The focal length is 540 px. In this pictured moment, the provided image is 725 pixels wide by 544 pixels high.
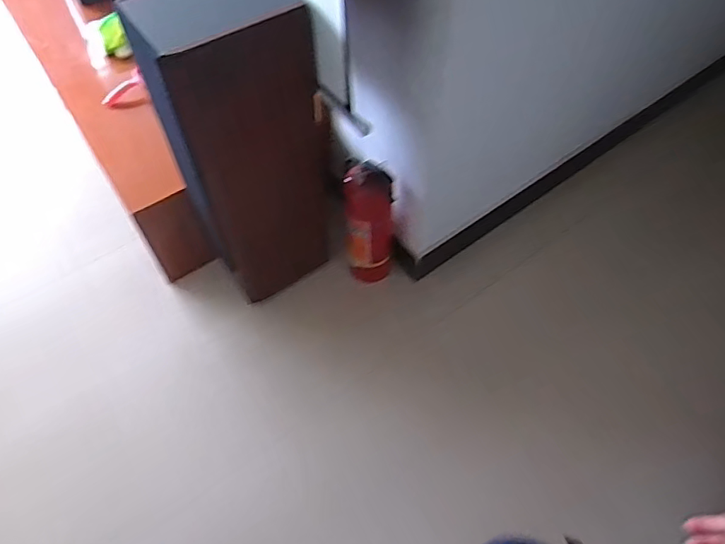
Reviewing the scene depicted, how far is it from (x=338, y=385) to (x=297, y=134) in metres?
1.027

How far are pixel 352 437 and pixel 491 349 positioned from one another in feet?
1.957

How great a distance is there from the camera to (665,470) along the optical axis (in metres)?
1.356

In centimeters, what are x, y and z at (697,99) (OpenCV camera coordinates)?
(51.8, -26.9, 80.7)

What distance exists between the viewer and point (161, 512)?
1.914 metres

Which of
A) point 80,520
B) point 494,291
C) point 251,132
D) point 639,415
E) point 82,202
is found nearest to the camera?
point 251,132

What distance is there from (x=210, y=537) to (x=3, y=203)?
163.2 centimetres

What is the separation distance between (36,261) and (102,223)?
0.968 feet

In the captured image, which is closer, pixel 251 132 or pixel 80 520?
pixel 251 132

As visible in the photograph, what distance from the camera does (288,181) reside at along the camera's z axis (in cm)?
127.8

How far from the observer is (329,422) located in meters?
1.953

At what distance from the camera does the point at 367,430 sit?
1954 millimetres

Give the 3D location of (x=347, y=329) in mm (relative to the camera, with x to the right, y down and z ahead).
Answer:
(-50, 188, 1857)

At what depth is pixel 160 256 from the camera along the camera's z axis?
158.5cm

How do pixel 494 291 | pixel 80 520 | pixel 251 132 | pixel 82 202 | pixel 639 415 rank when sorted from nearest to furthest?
pixel 251 132
pixel 639 415
pixel 494 291
pixel 80 520
pixel 82 202

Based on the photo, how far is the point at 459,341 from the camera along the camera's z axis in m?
1.786

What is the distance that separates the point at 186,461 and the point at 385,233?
3.710 ft

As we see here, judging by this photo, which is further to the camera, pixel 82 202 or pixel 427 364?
pixel 82 202

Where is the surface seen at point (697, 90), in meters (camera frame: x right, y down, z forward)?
(0.511, -0.279, 0.793)

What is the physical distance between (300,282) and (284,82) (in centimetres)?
77.8

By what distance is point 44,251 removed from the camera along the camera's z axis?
2.303 meters

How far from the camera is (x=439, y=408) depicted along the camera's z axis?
1.883m

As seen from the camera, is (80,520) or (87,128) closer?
(87,128)
